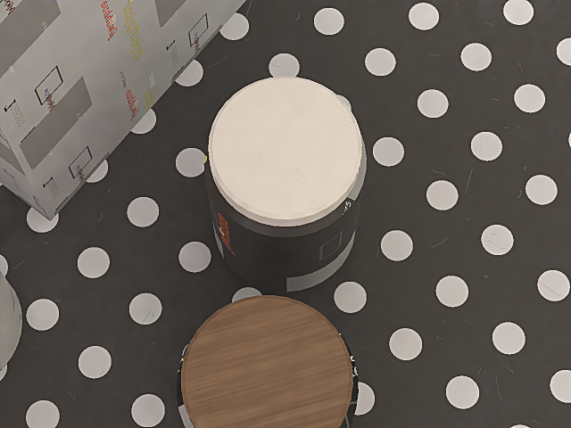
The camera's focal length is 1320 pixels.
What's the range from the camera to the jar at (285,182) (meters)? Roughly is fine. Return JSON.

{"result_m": 0.63}

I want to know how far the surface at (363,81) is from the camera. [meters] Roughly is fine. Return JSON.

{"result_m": 0.78}

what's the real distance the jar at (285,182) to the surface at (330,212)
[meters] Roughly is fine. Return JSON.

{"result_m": 0.03}

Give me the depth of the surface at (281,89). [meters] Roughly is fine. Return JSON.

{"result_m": 0.64}

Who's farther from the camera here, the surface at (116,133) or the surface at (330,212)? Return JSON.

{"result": "surface at (116,133)"}

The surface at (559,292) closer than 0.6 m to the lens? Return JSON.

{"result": false}

